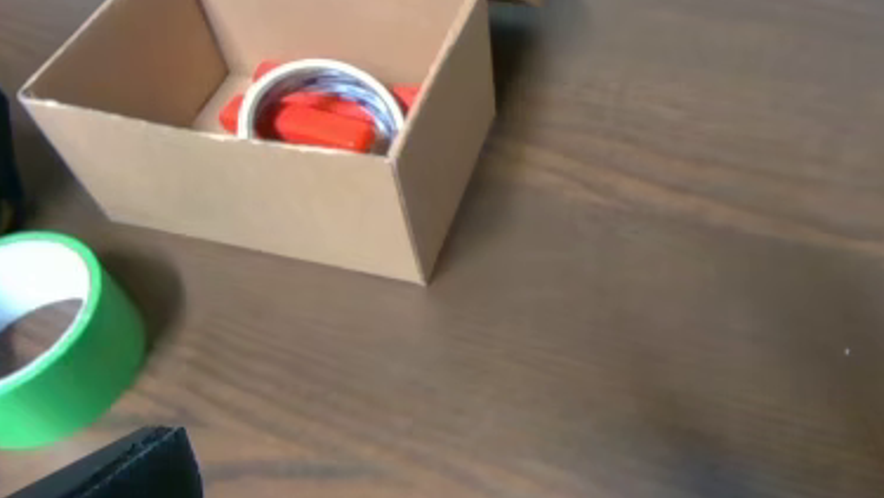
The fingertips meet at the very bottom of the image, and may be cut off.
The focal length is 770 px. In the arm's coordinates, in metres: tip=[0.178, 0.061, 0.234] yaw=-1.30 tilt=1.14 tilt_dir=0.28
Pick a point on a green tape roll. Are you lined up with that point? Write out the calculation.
Green tape roll: pixel (31, 267)
Where the gripper would land, going straight down: below the image
Offset right in the image ≈ -0.266 m
Offset up in the image ≈ 0.184 m
Image right, in the arm's axes = (cos(yaw), sin(yaw)) = (cos(-1.30), sin(-1.30)) = (0.267, -0.964)
Image up, in the arm's axes = (-sin(yaw), cos(yaw)) = (0.964, 0.267)
Move = offset right × image right + offset up × image up = -0.266 × (0.267, -0.964) + 0.184 × (0.964, 0.267) = (0.106, 0.306) m
New position = tip + move = (0.178, 0.061) + (0.106, 0.306) = (0.284, 0.367) m
Distance to move = √(0.106² + 0.306²) = 0.324 m
Lined up (within 0.02 m)? 0.324 ≥ 0.02, so no
